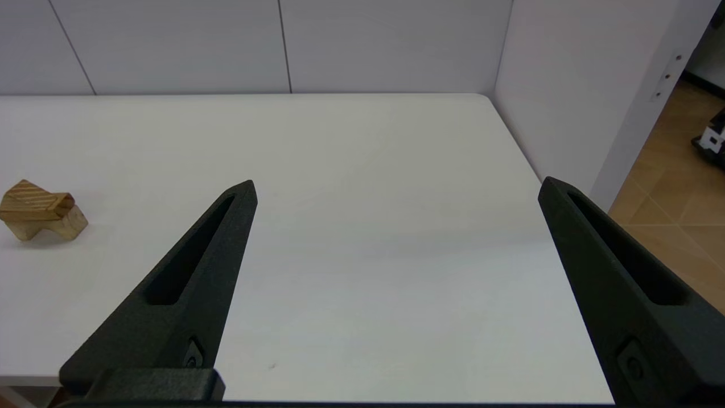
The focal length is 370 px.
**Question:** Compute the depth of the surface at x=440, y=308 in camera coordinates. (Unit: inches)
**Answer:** Maybe 12.2 inches.

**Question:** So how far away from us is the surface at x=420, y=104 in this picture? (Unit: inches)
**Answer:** 25.0 inches, roughly.

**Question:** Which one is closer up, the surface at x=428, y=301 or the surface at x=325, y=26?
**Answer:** The surface at x=428, y=301 is in front.

